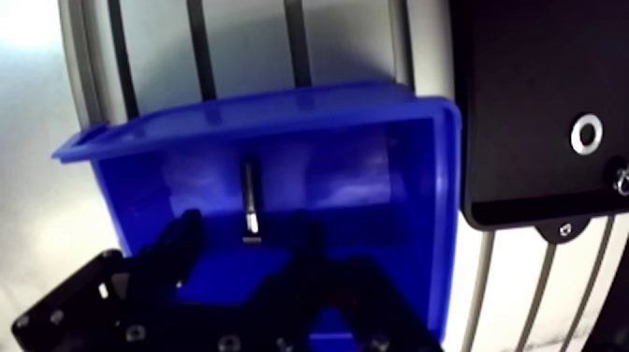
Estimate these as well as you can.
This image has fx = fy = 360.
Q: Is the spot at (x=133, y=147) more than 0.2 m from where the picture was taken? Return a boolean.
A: False
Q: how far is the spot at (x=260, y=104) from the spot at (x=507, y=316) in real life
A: Approx. 0.219 m
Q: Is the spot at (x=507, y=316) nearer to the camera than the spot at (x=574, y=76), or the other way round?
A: The spot at (x=574, y=76)
